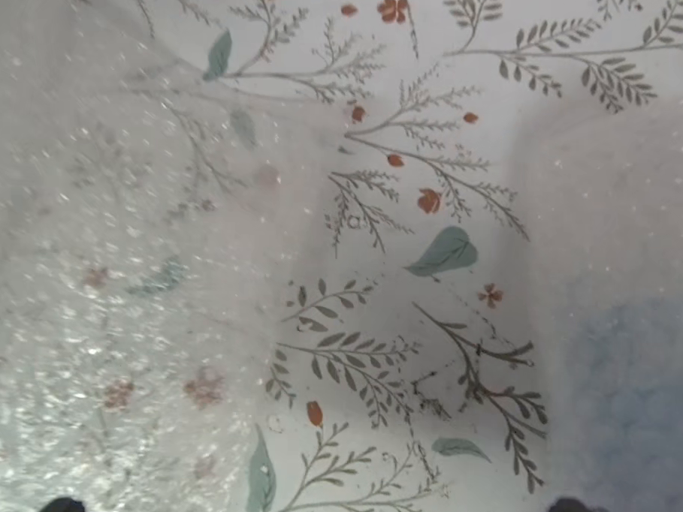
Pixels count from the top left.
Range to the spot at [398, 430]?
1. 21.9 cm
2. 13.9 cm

1

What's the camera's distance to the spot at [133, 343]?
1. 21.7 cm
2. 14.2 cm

1

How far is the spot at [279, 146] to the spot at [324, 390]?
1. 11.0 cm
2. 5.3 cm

1

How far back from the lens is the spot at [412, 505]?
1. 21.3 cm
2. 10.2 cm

1

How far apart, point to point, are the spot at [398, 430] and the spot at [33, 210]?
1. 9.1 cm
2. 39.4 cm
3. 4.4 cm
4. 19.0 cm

4

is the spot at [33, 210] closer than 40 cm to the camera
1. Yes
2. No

1

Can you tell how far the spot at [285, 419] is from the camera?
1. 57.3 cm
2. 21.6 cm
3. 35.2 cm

2

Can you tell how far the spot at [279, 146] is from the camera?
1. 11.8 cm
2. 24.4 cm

2

